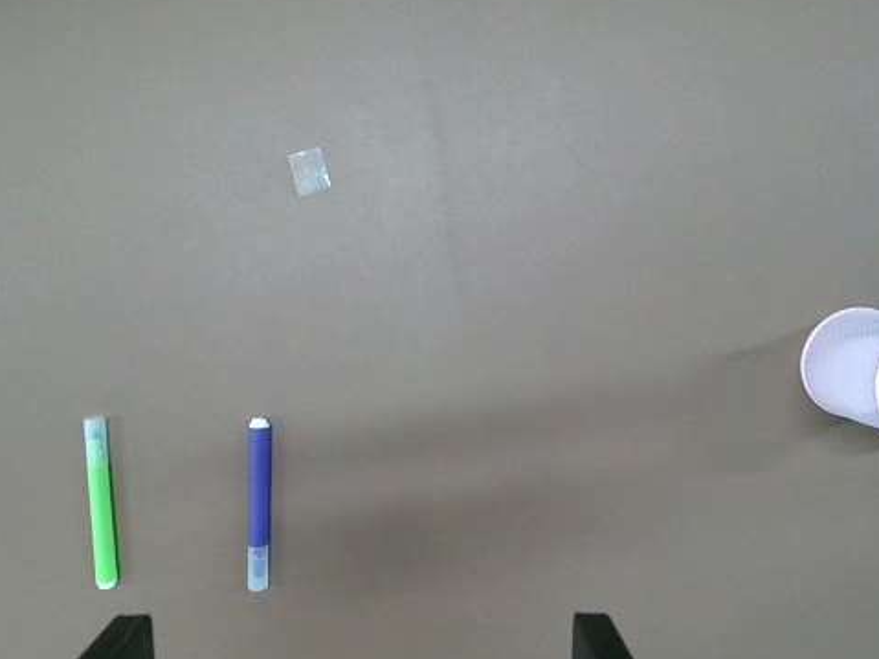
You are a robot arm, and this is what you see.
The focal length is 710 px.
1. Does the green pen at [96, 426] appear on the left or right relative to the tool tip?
Hmm, left.
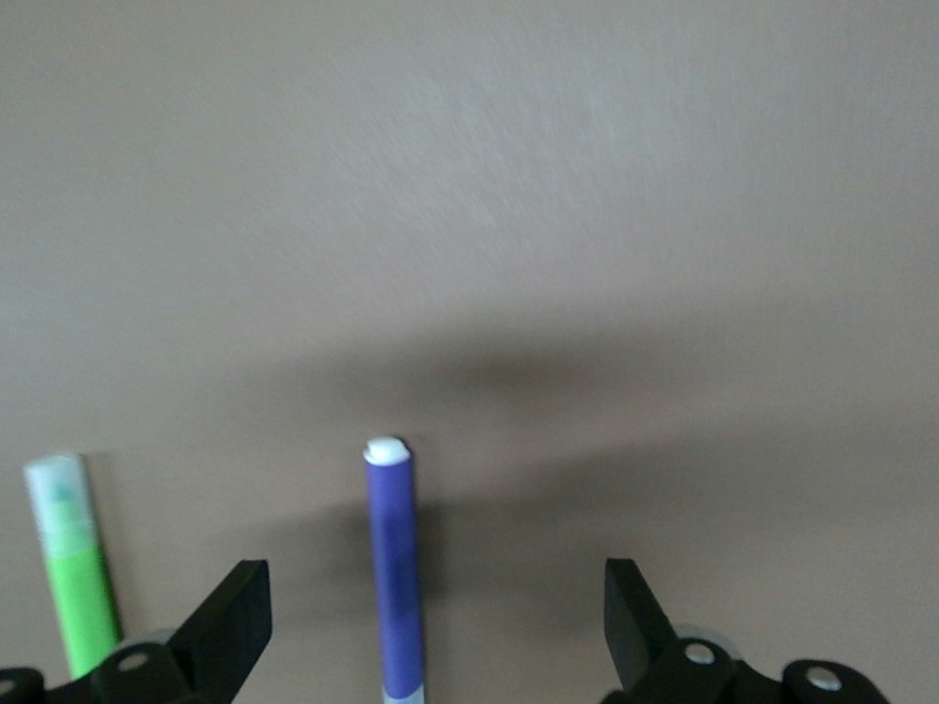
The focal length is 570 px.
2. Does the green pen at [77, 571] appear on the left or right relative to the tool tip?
Hmm, left.
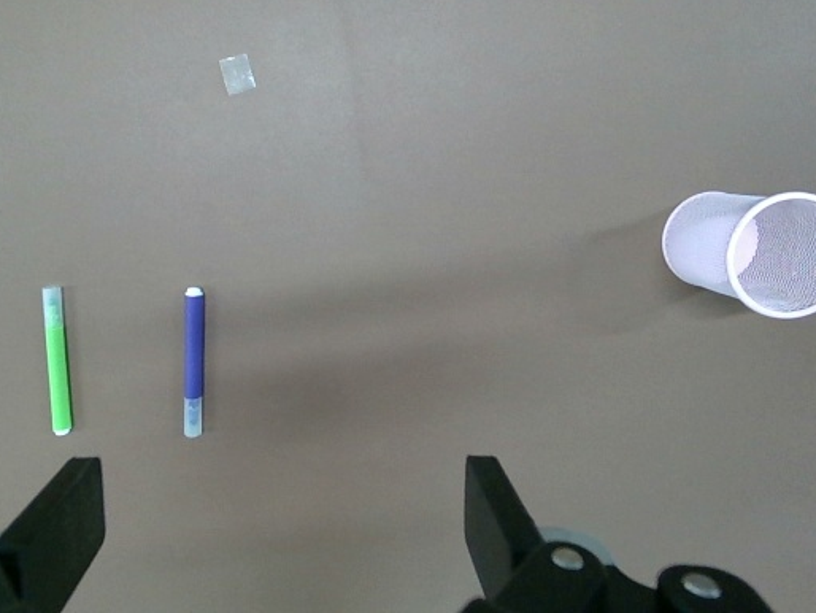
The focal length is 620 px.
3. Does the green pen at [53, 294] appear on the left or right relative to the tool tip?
Hmm, left.
